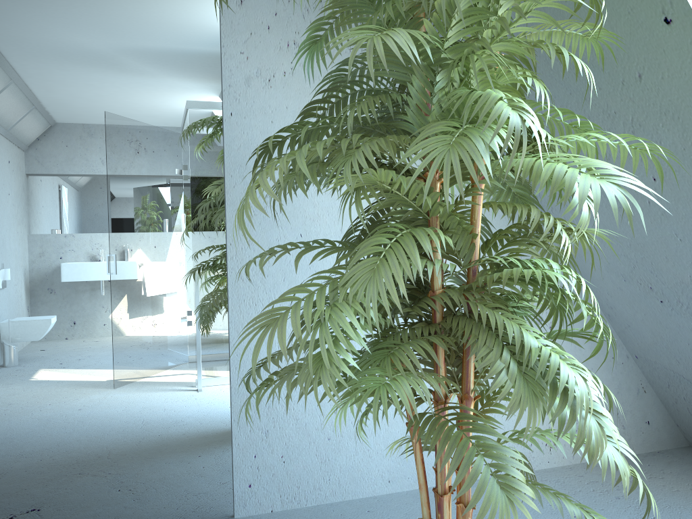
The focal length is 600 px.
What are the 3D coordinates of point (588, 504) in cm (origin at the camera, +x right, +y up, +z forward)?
(95, -96, 235)

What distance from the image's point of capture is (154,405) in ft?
7.27

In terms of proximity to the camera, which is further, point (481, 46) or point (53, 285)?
point (53, 285)

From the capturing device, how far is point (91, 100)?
2129mm

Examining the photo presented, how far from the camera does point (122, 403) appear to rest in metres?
2.18

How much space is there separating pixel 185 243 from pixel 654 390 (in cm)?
230

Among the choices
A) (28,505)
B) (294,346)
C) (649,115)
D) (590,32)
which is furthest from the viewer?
(28,505)

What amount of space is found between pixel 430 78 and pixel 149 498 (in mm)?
1821

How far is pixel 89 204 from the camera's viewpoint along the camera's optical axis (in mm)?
2134

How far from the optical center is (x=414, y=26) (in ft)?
4.20

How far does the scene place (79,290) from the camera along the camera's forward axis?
83.8 inches

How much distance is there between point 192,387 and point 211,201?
0.70 meters

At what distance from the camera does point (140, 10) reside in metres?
2.17

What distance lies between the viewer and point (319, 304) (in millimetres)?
1108

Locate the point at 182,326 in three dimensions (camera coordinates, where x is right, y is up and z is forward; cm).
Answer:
(-61, -25, 224)

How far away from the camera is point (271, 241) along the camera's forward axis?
2.32 meters

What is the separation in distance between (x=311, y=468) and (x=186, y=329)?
2.44 ft

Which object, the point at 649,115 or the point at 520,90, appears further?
the point at 649,115

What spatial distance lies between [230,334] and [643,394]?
1.99 meters

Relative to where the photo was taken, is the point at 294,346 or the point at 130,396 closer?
the point at 294,346

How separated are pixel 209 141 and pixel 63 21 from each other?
0.63 meters

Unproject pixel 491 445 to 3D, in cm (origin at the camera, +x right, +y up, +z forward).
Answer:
(29, -36, 118)

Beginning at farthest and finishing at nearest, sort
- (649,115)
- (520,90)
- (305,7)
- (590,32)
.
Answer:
(305,7), (649,115), (520,90), (590,32)
